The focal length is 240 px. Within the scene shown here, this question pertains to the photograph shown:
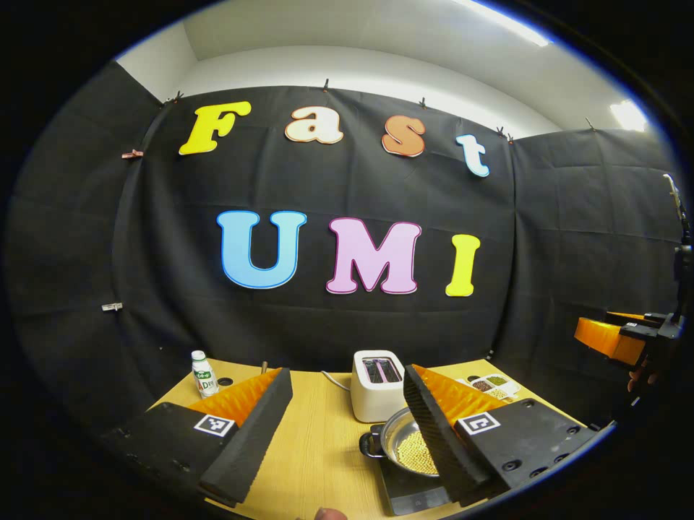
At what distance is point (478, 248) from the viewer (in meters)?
0.958

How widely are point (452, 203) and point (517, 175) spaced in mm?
585

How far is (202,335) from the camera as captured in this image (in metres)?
0.766

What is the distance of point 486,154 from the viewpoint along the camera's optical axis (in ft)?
3.078

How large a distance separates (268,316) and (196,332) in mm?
332

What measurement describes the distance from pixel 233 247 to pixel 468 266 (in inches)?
38.70

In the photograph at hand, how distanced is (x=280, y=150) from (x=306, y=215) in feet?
1.088

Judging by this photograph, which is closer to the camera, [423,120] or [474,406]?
[474,406]

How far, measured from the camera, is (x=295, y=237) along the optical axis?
0.841 m

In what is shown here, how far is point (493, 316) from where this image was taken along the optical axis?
997mm

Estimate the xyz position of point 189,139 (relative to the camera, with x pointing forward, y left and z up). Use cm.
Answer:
(73.9, 72.1, 62.8)

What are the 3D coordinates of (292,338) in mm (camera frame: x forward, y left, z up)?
(853, 215, -347)

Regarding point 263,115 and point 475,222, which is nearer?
point 263,115

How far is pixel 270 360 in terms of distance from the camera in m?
0.835

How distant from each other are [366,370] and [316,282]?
426mm

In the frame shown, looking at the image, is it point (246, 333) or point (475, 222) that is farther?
point (475, 222)

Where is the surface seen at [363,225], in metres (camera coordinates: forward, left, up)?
(0.877, -0.061, 0.147)

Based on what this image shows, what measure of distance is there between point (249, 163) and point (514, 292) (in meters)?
1.415

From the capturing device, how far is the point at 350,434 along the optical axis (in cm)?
43.1

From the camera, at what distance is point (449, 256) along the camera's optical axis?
0.937 m

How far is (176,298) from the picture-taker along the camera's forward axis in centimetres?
74.3
